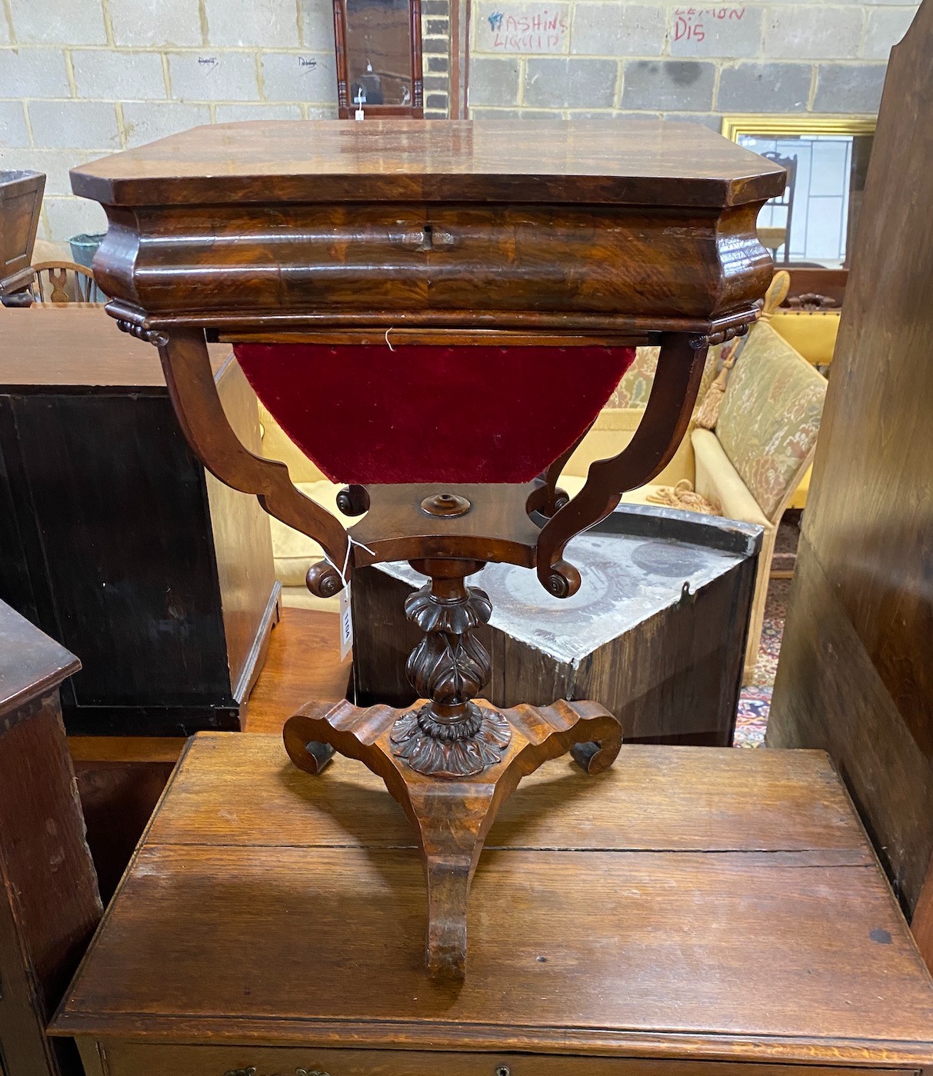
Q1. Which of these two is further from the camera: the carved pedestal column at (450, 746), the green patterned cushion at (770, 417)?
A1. the green patterned cushion

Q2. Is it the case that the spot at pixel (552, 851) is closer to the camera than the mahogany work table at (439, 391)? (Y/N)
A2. N

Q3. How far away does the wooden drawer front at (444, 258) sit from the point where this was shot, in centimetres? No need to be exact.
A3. about 94 centimetres

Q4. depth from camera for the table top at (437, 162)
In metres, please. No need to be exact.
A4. about 0.97 metres

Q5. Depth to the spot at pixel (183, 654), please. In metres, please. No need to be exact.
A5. about 1.48 metres

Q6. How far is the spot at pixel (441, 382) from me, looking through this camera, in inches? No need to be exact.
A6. about 43 inches

